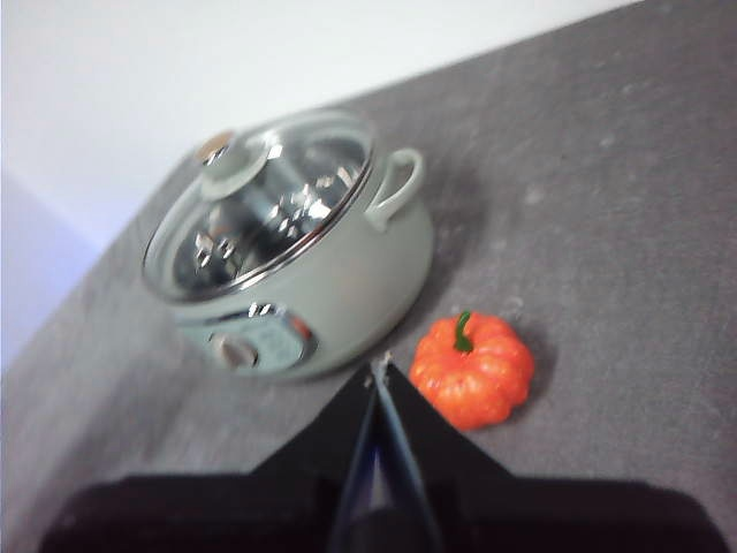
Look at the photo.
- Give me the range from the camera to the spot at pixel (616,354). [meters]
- It's 0.353 meters away.
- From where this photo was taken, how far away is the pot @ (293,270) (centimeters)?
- Estimated at 37.0 centimeters.
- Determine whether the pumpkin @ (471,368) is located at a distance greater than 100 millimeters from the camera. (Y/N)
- Y
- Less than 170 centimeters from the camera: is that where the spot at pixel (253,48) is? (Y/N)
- Y
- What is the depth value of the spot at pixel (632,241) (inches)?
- About 16.0 inches.
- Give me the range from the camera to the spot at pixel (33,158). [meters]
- Maybe 1.213 meters.
